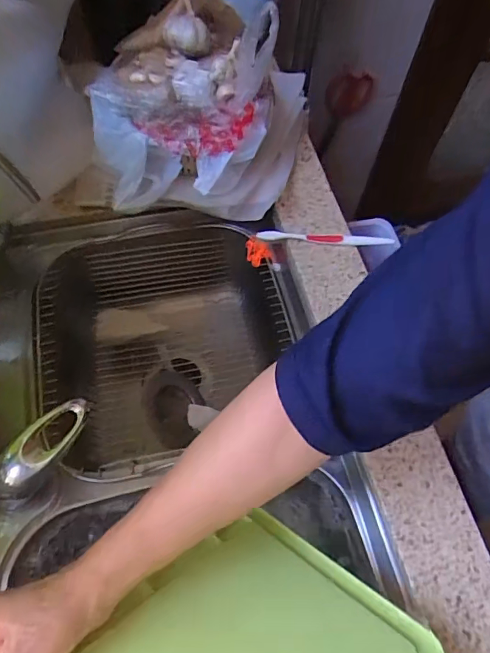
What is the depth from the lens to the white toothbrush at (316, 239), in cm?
63.8
